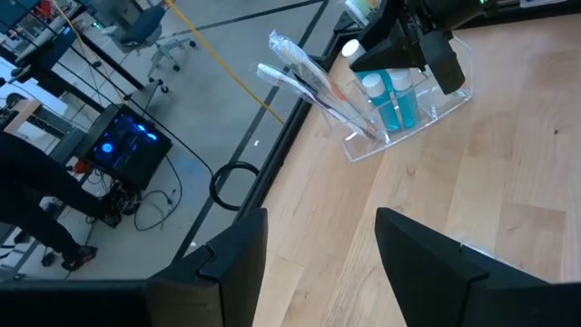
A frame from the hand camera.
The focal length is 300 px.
- From fingertips to the white cap at (372, 82), what's the distance? [metres]
= 0.282
